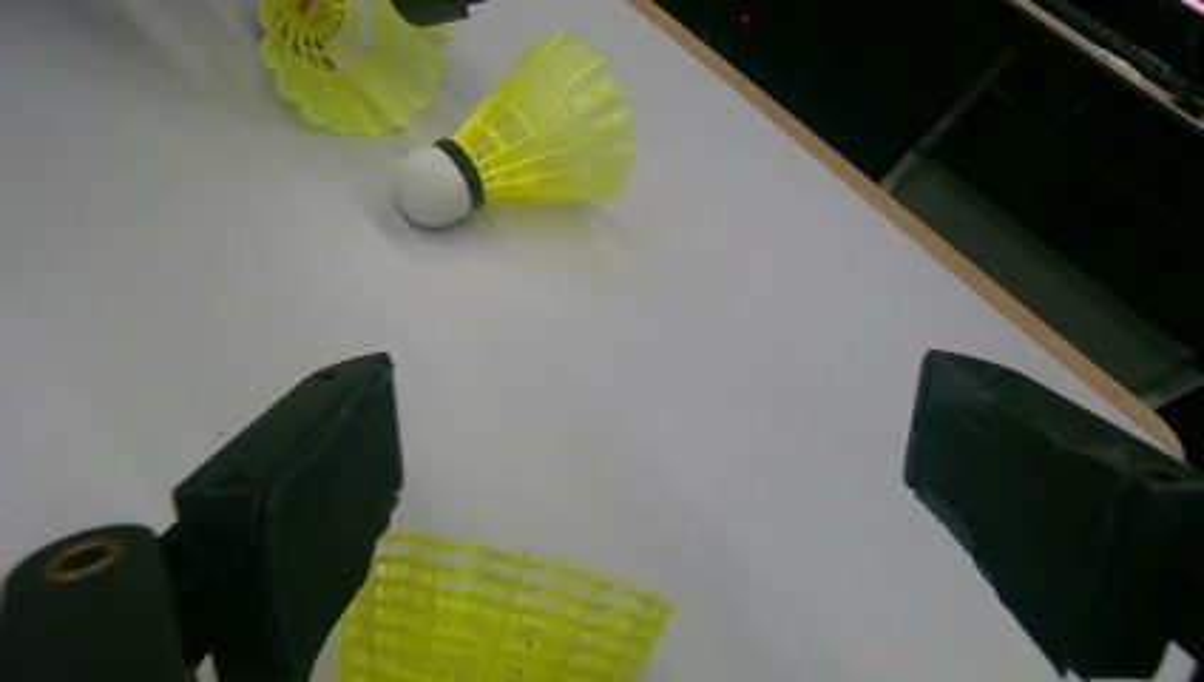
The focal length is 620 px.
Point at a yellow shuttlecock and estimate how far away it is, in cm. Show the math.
Location: (353, 61)
Edges: (274, 68), (441, 68)
Span in pixels = 441 - 274 = 167 px
Real span ≈ 5.9 cm
Depth = focal length · real span / span in pixels = 620 · 5.9 / 167 = 21.9 cm
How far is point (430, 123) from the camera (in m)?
0.258
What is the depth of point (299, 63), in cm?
22.7
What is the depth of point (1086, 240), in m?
1.415
